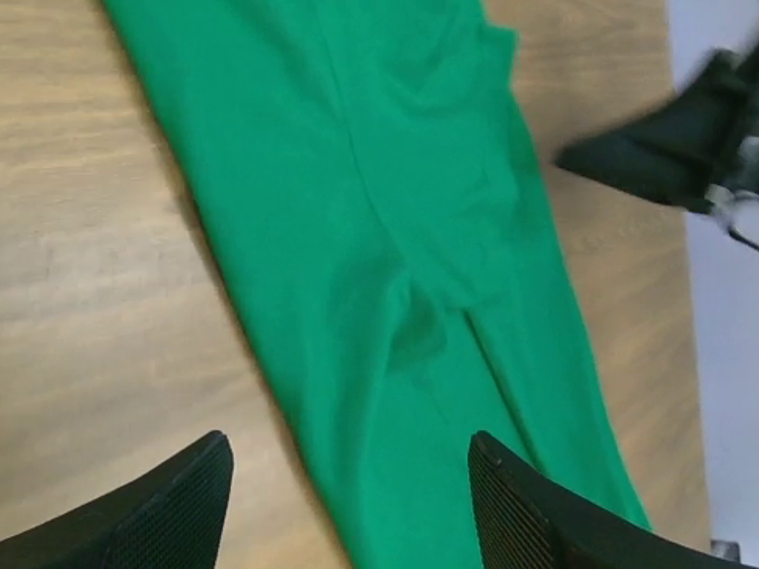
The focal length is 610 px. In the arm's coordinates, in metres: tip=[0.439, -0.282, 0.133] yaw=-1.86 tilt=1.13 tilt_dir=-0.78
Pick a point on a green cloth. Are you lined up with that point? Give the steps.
Green cloth: at (345, 128)
Where the gripper would land, going straight down: (141, 421)
Error right in the picture ≈ 0.094 m
Error up in the picture ≈ 0.137 m
Picture right, in the arm's axes = (cos(yaw), sin(yaw)) = (cos(-1.86), sin(-1.86)) = (-0.285, -0.958)
Picture up, in the arm's axes = (-sin(yaw), cos(yaw)) = (0.958, -0.285)
Move = error right * picture right + error up * picture up = 0.094 * (-0.285, -0.958) + 0.137 * (0.958, -0.285) = (0.104, -0.129) m
Goal = tip + move = (0.439, -0.282) + (0.104, -0.129) = (0.543, -0.411) m
Distance to move = sqrt(0.104^2 + (-0.129)^2) = 0.166 m
Lined up (within 0.02 m)? 0.166 >= 0.02, so no
